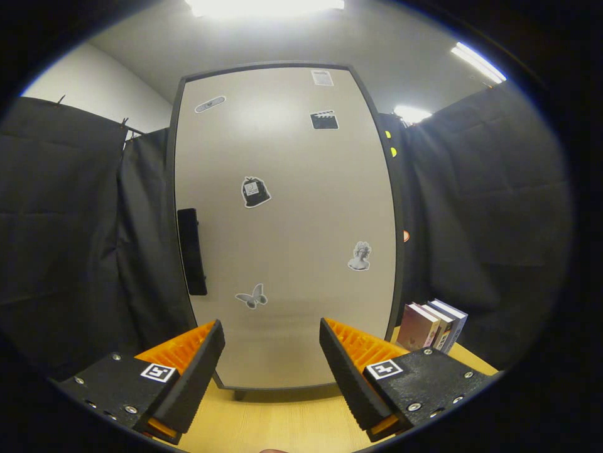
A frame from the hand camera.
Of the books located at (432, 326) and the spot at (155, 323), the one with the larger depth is the spot at (155, 323).
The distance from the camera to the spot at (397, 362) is 0.065 m.
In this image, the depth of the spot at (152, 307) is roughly 0.725 m.
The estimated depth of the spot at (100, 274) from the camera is 0.571 m.
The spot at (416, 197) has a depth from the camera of 1.008 m.
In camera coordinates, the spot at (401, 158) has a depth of 1.052 m.
